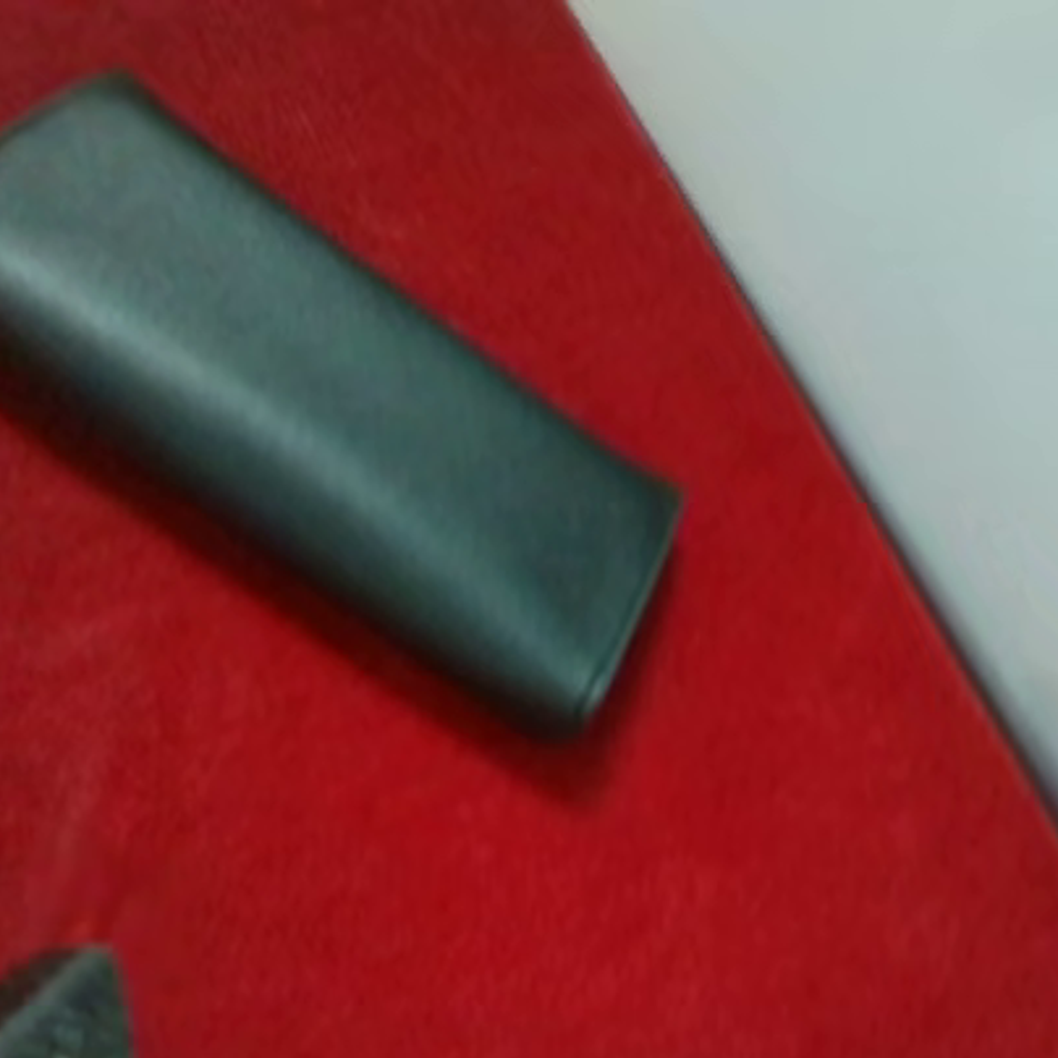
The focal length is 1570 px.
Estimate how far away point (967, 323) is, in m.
0.39
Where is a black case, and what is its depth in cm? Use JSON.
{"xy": [284, 394], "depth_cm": 34.6}
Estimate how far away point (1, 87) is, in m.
0.38
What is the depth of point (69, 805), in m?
0.35
